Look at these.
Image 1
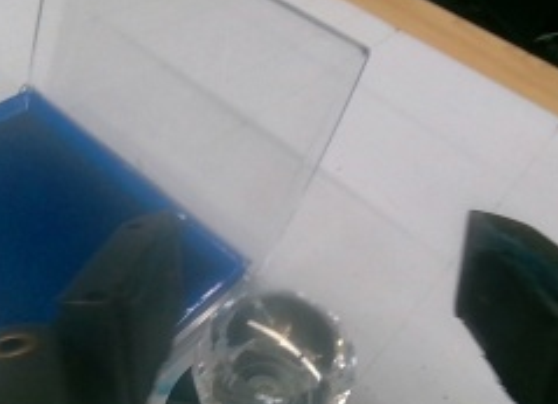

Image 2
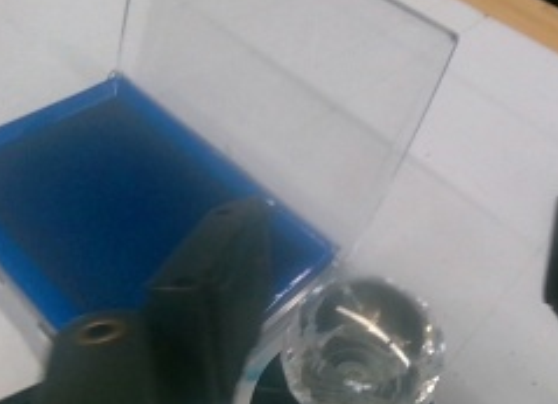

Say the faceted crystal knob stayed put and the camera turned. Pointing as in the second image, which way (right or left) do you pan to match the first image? right
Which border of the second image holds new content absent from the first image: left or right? left
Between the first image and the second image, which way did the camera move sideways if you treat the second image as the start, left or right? right
